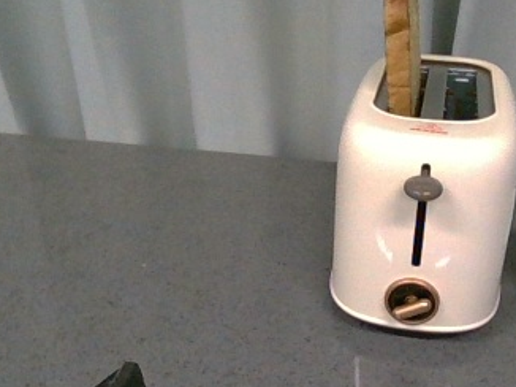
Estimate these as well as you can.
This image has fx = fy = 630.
Width across the cream two-slot toaster, please.
It's about 4.7 inches across.

What's the distance to the cream two-slot toaster from the camera position?
Estimated at 15.4 inches.

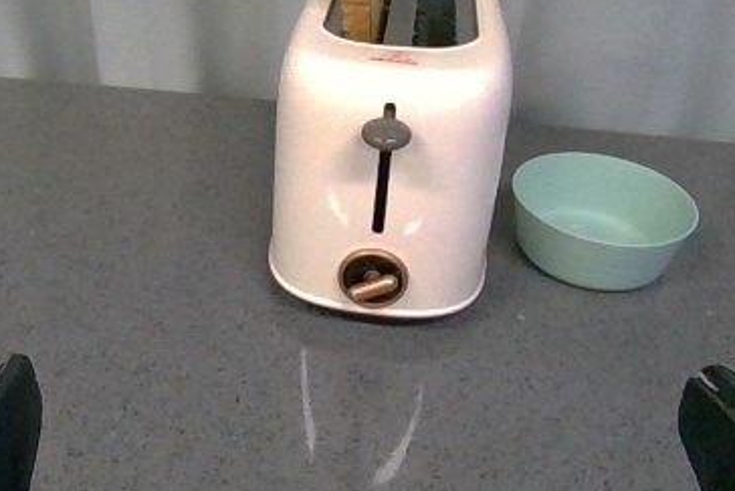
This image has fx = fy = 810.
Width across the mint-green bowl, please.
It's about 4.5 inches across.

What's the distance to the cream two-slot toaster from the camera position?
Estimated at 15.2 inches.

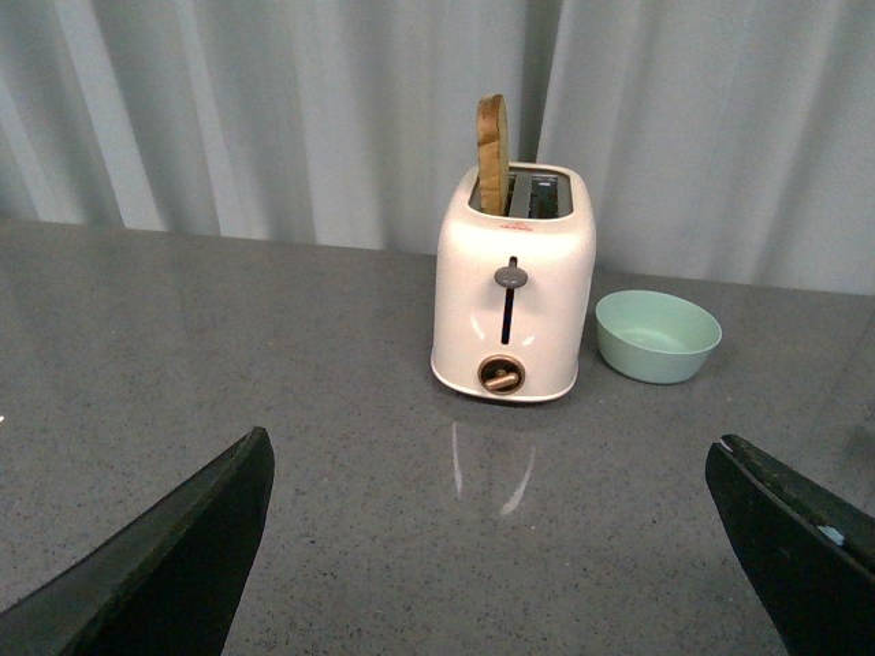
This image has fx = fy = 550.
What's the distance to the mint-green bowl from the camera position?
Estimated at 22.9 inches.

